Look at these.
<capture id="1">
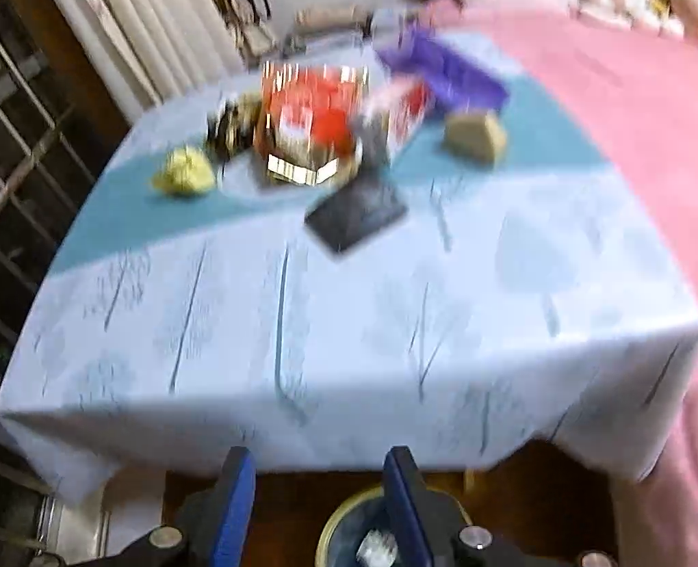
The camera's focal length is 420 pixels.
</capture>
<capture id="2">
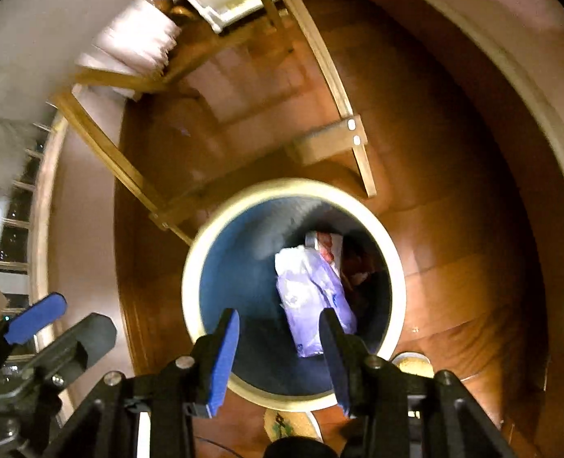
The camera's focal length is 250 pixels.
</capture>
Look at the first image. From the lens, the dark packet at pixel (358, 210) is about 34 centimetres away.
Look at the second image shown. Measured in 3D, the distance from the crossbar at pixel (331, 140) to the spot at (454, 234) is 28 centimetres.
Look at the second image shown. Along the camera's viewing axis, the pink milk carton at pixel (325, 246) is 35 centimetres out.
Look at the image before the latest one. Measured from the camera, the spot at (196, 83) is 94 centimetres away.
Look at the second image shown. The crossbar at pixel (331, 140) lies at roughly 33 centimetres from the camera.
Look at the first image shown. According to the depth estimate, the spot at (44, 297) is 42 centimetres from the camera.
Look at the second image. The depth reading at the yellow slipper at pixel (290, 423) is 38 centimetres.
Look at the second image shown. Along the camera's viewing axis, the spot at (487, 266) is 34 centimetres out.
